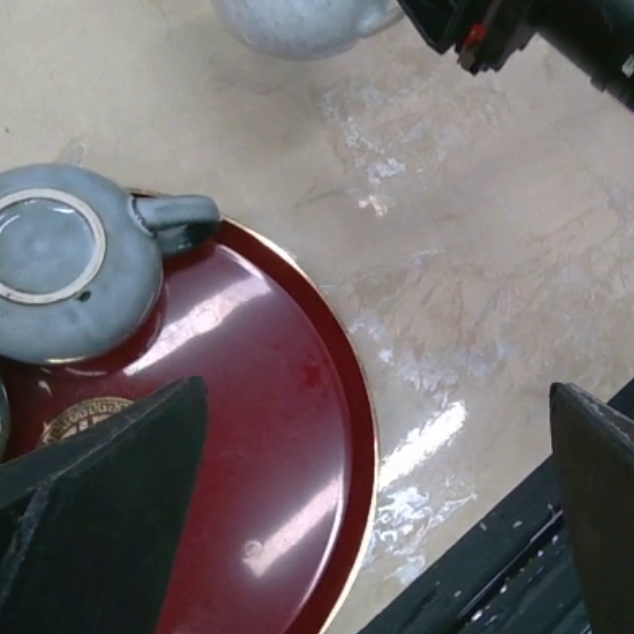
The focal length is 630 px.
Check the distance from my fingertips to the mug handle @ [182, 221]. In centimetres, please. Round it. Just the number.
21
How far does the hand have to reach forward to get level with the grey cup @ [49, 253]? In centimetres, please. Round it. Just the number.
12
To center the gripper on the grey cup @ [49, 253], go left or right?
left
